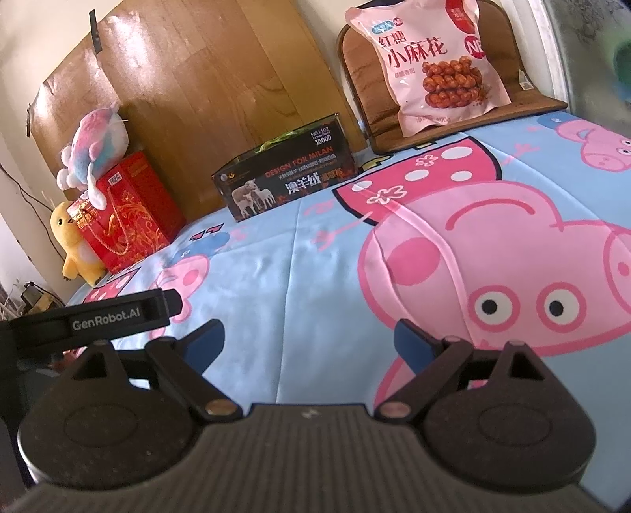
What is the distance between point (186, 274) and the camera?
14.27 inches

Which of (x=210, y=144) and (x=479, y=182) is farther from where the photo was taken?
(x=210, y=144)

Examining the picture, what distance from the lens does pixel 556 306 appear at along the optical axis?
0.118 metres

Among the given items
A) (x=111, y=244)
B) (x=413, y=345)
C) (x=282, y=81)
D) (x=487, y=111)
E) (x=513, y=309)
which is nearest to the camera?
(x=413, y=345)

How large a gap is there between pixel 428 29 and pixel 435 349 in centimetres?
45.4

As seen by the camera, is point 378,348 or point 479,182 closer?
point 378,348

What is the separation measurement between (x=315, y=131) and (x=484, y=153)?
0.692ft

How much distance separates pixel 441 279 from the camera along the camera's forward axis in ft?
0.581

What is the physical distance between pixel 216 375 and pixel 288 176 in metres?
0.280

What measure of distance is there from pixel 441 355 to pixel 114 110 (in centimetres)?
64.7

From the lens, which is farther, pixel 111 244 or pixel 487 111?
pixel 111 244

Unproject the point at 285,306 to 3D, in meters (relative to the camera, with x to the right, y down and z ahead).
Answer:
(-0.017, 0.042, 0.226)

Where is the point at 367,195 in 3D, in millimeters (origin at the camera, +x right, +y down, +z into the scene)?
(66, -64, 318)

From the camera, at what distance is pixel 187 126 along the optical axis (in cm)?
51.1

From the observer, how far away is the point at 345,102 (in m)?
0.489

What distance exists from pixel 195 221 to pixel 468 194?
0.507 m

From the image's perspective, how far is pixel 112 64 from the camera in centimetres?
42.4

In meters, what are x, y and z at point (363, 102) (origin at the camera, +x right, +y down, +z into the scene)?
(0.101, -0.270, 0.475)

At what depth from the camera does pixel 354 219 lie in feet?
0.933

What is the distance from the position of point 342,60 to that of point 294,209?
0.982 feet

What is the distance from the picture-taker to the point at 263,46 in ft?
1.363

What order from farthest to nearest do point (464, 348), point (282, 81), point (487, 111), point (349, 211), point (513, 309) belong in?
point (282, 81)
point (487, 111)
point (349, 211)
point (513, 309)
point (464, 348)

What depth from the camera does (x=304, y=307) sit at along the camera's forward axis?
216 millimetres
